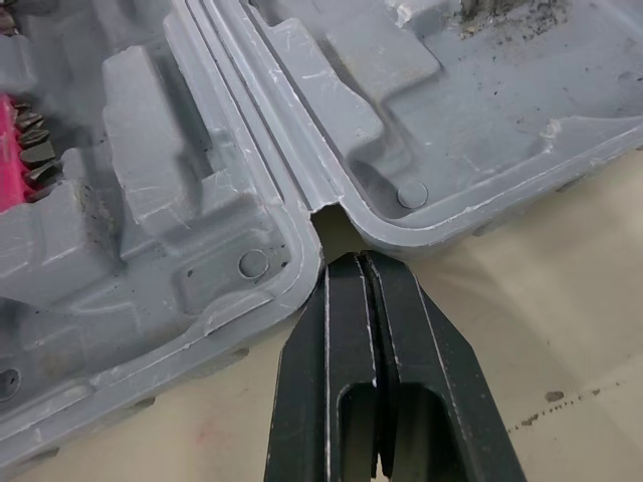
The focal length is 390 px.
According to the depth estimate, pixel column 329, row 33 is 12.8 cm from the camera.
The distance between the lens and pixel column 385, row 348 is 6.3 cm.
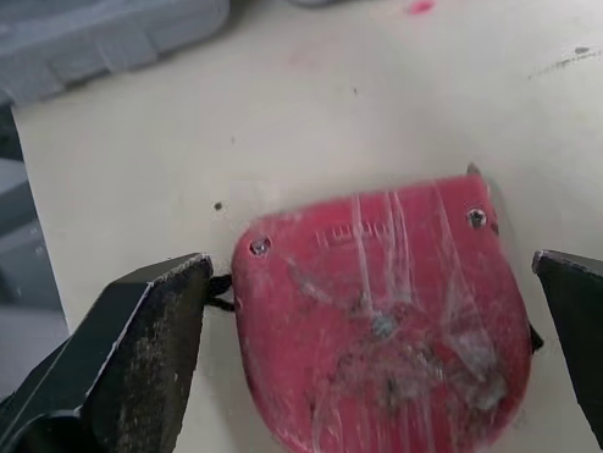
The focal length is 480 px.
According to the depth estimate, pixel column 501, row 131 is 13.0 cm from the camera.
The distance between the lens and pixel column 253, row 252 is 9.7 cm.
